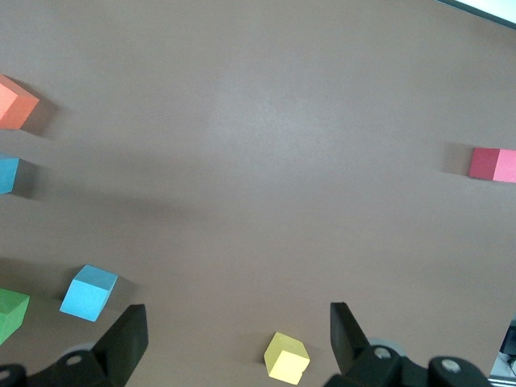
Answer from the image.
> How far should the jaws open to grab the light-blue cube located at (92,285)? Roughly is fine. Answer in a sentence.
The real-world width of the light-blue cube located at (92,285) is close to 6 centimeters.
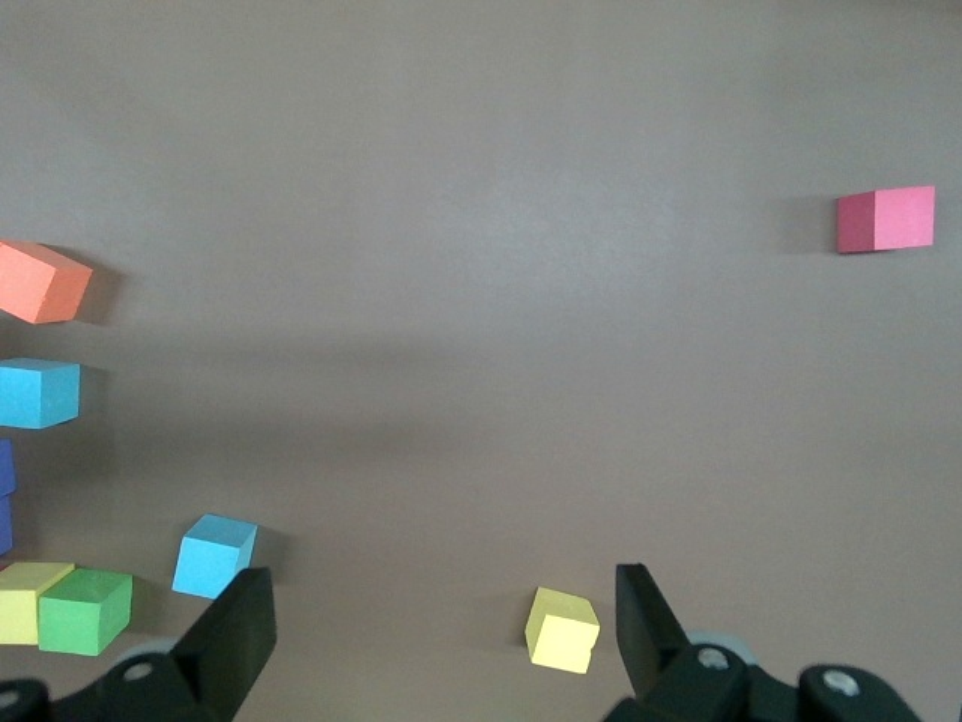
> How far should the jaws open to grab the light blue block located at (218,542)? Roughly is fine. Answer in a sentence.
The real-world width of the light blue block located at (218,542) is close to 7 centimeters.
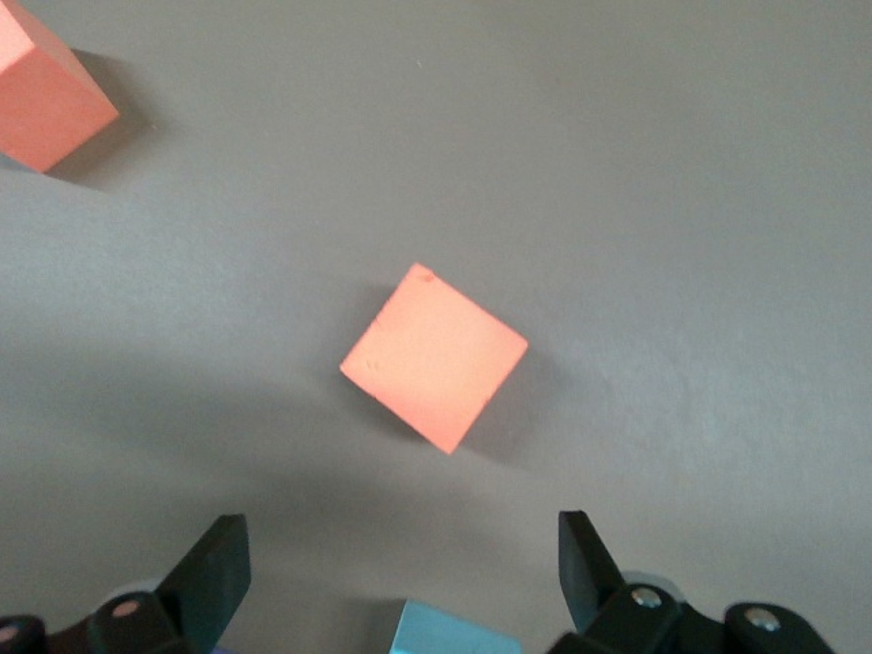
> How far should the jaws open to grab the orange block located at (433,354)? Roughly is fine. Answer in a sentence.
The real-world width of the orange block located at (433,354) is close to 6 centimeters.
